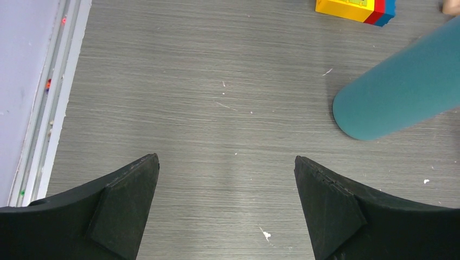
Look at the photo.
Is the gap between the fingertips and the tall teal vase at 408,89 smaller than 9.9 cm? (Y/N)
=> N
